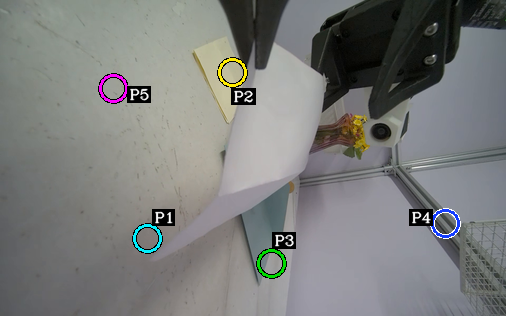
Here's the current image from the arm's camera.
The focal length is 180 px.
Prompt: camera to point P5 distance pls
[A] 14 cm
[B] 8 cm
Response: A

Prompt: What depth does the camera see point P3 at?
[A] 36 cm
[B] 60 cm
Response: A

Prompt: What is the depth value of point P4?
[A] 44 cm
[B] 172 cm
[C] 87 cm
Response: A

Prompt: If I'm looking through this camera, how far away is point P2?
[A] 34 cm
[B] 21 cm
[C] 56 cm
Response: A

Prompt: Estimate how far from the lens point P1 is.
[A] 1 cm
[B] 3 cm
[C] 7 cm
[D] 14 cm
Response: D

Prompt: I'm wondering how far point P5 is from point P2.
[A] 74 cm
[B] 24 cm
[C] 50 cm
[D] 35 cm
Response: B

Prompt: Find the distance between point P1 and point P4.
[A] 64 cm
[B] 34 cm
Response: A

